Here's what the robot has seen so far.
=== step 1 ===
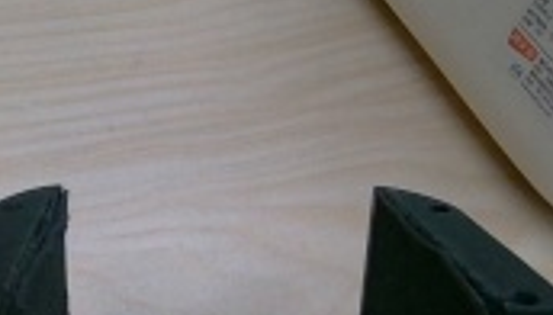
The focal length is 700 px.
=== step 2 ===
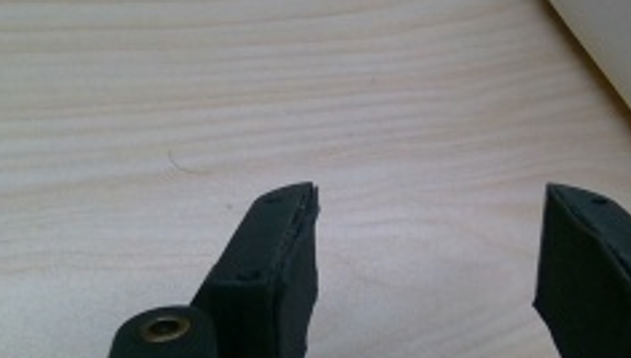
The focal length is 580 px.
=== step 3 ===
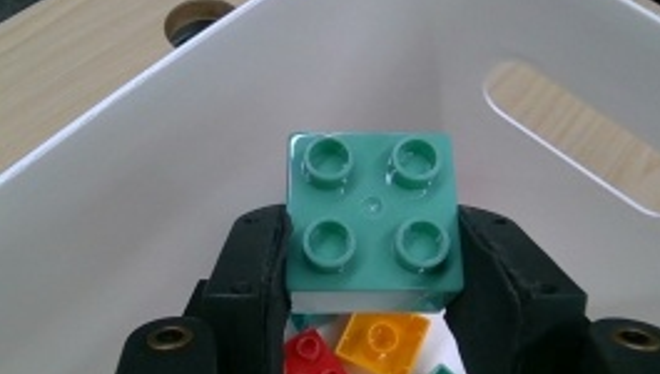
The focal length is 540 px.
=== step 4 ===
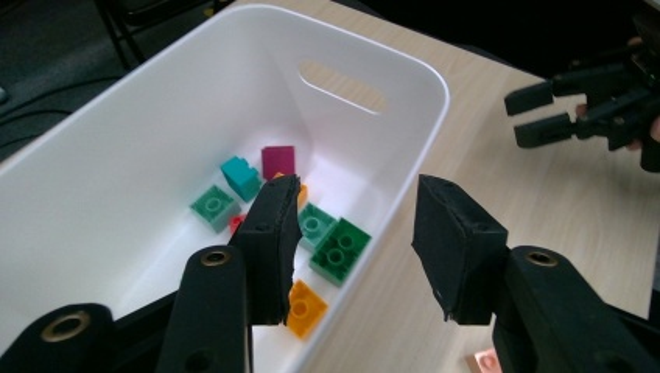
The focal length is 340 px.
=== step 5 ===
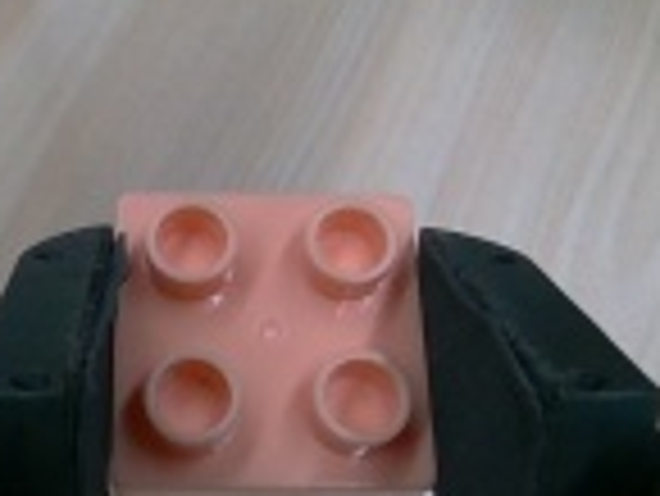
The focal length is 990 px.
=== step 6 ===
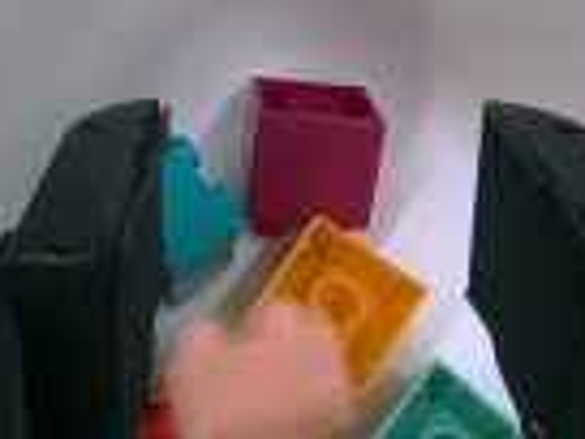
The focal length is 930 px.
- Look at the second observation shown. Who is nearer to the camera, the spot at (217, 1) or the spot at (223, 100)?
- The spot at (223, 100) is in front.
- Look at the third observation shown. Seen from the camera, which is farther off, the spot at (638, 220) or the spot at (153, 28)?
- It's the spot at (153, 28).
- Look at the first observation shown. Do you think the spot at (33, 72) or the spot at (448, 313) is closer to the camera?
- Going with the spot at (448, 313).
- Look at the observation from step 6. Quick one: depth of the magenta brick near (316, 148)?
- The magenta brick near (316, 148) sits about 22.6 centimetres away.
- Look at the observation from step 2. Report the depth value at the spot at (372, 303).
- About 15.2 centimetres.
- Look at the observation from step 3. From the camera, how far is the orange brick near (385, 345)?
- It's roughly 22.5 centimetres from the lens.
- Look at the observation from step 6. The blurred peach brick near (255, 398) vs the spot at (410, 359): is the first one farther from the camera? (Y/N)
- N
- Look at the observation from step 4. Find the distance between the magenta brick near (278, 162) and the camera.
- That's 32.2 centimetres.
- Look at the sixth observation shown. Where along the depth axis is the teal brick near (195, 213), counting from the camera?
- The teal brick near (195, 213) sits about 21.3 centimetres away.
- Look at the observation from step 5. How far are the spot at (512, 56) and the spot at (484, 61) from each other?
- About 0.7 centimetres, straight-line.
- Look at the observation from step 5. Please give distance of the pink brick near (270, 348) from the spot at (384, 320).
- They're about 1.3 centimetres apart.
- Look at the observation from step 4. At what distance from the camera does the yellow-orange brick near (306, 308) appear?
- Close to 25.7 centimetres.
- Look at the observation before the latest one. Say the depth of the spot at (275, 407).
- The camera is 10.3 centimetres from the spot at (275, 407).
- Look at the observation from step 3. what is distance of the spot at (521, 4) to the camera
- I'd say 17.6 centimetres.
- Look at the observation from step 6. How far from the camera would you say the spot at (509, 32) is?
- Approximately 22.3 centimetres.
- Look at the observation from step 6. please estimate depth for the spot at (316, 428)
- Roughly 16.8 centimetres from the viewpoint.
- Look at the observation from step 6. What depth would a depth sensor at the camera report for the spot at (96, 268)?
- Around 7.3 centimetres.
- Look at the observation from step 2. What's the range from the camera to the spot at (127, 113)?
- It's about 18.3 centimetres away.
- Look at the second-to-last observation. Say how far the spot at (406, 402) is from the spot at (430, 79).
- approx 14.8 centimetres
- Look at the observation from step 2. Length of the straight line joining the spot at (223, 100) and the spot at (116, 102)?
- They're about 3.2 centimetres apart.
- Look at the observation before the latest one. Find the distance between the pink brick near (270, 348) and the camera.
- It's 10.8 centimetres away.
